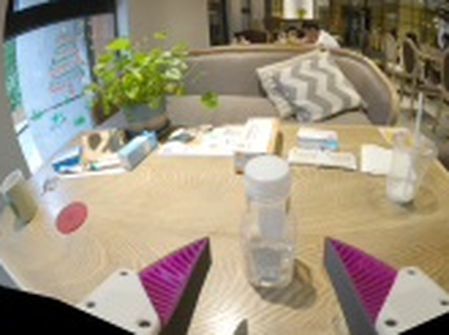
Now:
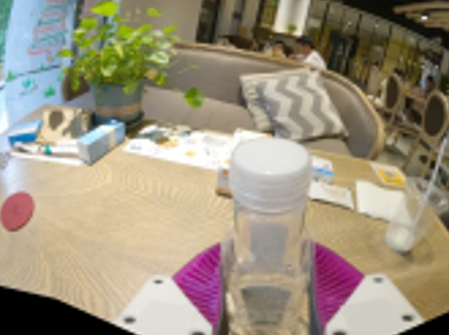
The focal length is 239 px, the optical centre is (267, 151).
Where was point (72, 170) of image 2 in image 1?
[116, 177]
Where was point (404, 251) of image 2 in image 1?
[404, 202]
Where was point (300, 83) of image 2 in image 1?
[313, 65]
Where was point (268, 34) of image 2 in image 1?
[279, 22]
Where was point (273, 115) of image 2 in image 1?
[292, 100]
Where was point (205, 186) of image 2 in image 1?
[226, 168]
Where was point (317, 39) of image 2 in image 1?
[328, 18]
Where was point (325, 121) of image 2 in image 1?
[342, 96]
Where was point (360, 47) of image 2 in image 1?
[374, 17]
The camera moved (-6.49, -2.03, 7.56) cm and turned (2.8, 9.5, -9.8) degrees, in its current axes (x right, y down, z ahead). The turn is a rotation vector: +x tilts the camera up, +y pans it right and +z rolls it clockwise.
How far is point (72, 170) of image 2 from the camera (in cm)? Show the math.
Same point in image 1: (116, 177)
Lens distortion: too large to triangulate
Depth ≈ 31.4 cm
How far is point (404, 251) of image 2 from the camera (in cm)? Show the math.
Same point in image 1: (404, 202)
Lens distortion: too large to triangulate
Depth ≈ 32.3 cm
